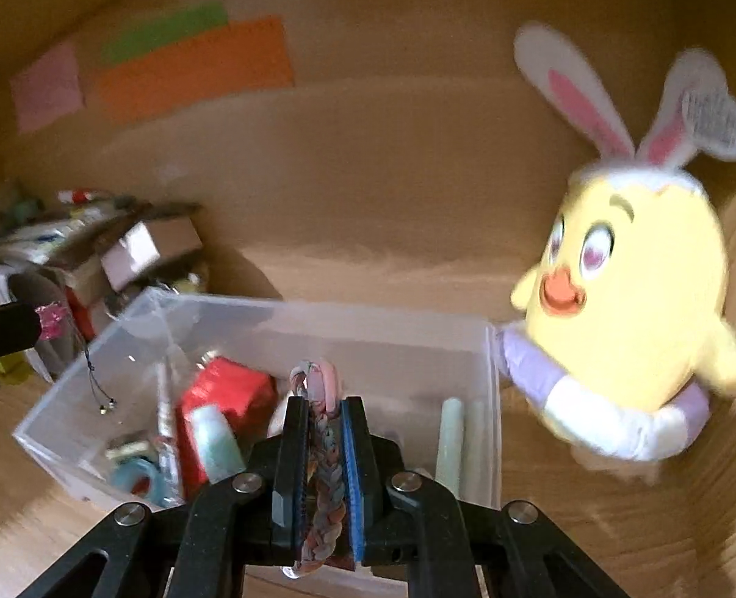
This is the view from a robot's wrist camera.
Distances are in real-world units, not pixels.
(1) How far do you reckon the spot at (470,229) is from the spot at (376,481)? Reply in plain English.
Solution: 25.9 cm
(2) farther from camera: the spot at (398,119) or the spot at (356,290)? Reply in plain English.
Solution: The spot at (356,290) is further away.
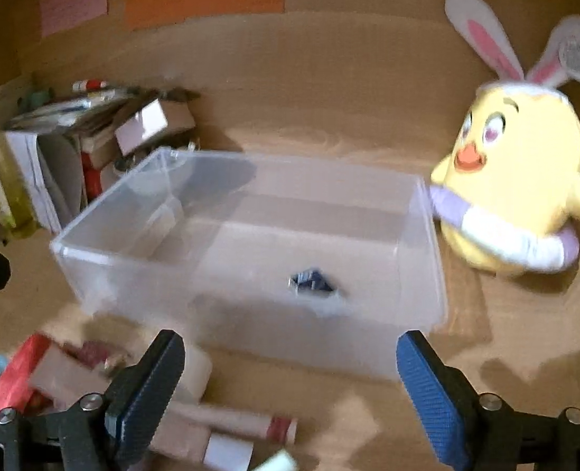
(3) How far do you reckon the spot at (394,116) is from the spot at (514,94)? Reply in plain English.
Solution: 15.2 cm
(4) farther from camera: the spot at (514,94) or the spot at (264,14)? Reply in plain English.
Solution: The spot at (264,14) is further away.
